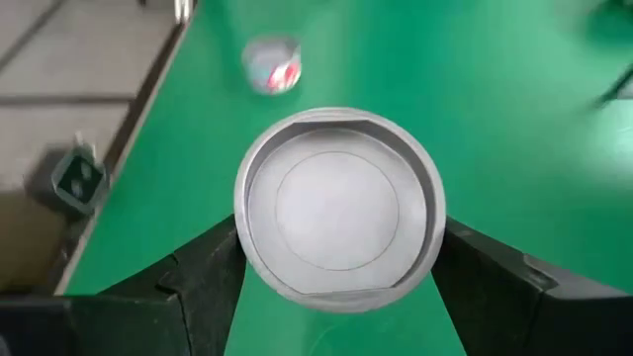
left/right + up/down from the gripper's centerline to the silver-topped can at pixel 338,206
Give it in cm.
0.3 left / 1.3 up

